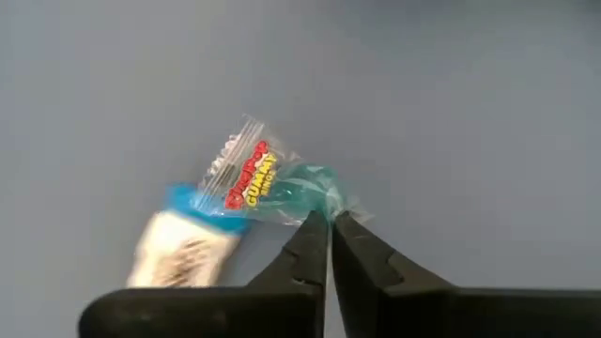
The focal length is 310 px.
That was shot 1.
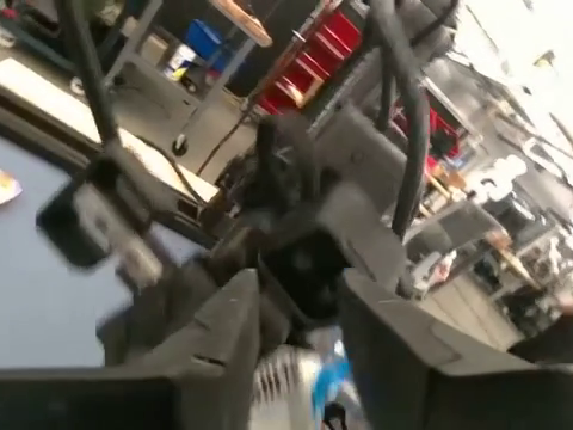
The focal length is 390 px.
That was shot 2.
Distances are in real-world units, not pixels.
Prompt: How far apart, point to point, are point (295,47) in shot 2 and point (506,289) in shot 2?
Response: 4.504 m or so.

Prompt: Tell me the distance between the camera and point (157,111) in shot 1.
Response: Close to 0.135 m.

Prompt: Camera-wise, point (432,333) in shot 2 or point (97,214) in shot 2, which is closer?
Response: The nearer one is point (432,333) in shot 2.

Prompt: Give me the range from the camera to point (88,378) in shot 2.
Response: 0.033 m, roughly.

